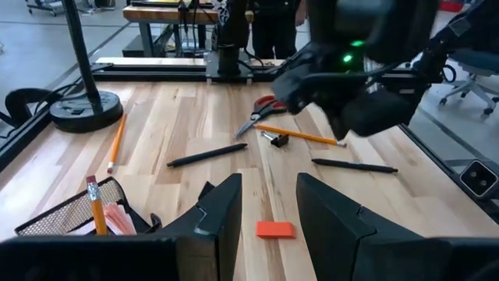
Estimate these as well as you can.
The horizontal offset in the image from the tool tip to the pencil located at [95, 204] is 13.7 centimeters left.
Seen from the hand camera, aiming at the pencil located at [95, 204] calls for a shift down.
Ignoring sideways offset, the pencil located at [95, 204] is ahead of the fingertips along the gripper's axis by 7.7 centimeters.
